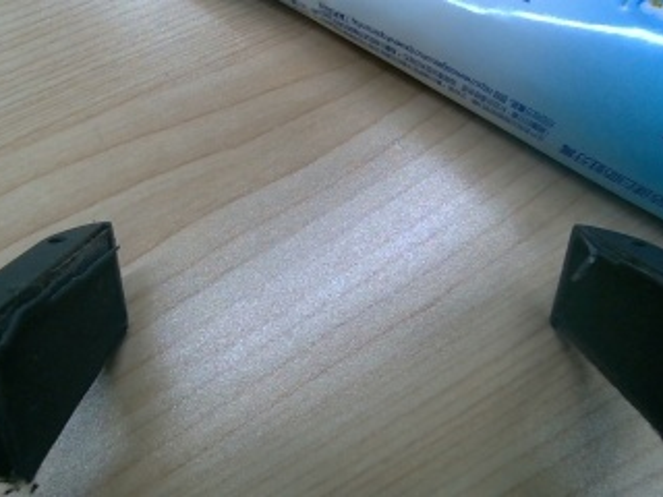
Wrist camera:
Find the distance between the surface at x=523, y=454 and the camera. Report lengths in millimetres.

About 92 millimetres from the camera.

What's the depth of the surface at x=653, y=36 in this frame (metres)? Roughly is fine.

It's about 0.09 metres away.

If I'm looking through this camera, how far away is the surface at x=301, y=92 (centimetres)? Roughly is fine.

Estimated at 12 centimetres.

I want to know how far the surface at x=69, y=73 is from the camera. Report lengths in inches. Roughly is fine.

Roughly 5 inches.

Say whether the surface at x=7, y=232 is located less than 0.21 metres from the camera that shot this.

Yes.

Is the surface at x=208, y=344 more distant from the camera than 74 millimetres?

Yes.

